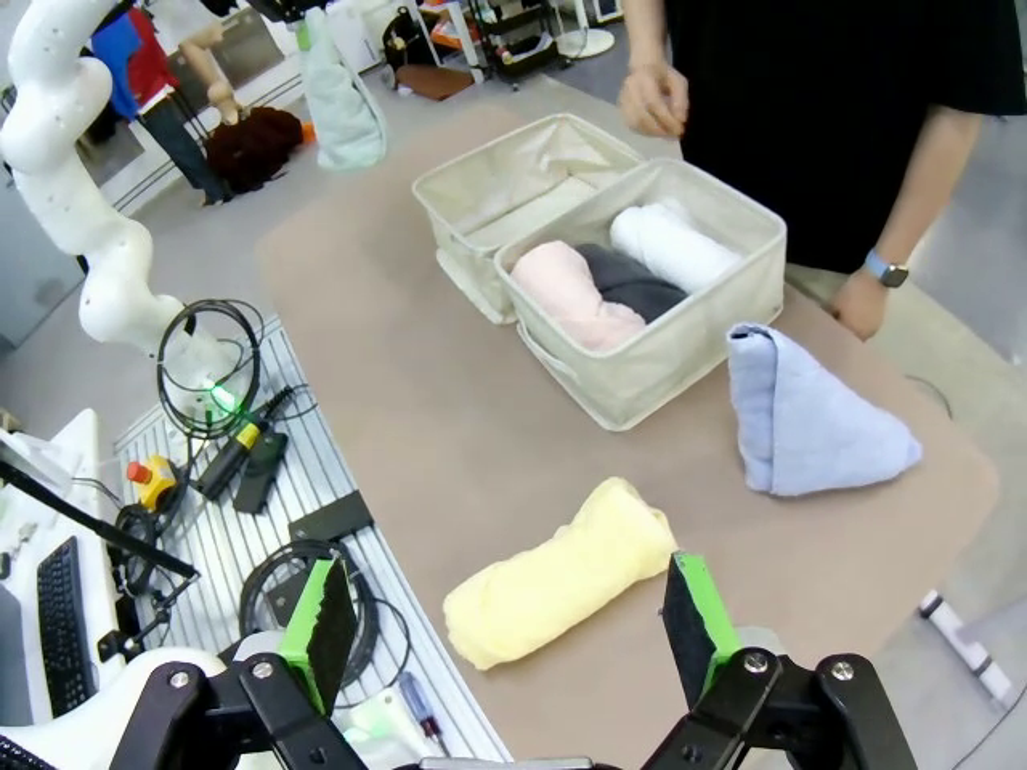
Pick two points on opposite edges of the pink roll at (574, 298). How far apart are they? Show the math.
Real span ≈ 6.6 cm
Edges: (552, 321), (592, 281)
Apparent span = sqrt((592 - 552)^2 + (321 - 281)^2) = 57 px
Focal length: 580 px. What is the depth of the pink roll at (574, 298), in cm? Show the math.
Depth = focal length * real span / apparent span = 580 * 6.6 / 57 = 67.2 cm
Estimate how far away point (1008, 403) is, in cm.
134.5
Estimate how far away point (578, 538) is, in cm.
51.8
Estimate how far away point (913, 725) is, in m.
1.030
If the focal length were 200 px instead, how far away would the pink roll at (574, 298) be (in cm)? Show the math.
Depth = focal length * real span / apparent span = 200 * 6.6 / 57 = 23.2 cm
